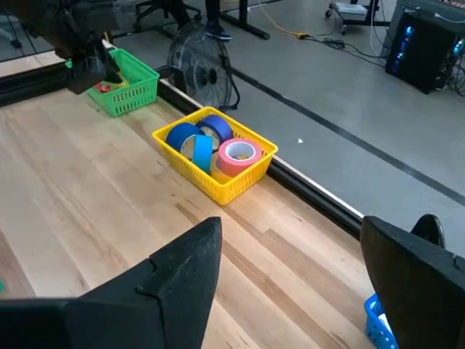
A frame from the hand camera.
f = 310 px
(1) Check the distance from my fingertips to the tape at x=207, y=142.
Solution: approx. 34.6 cm
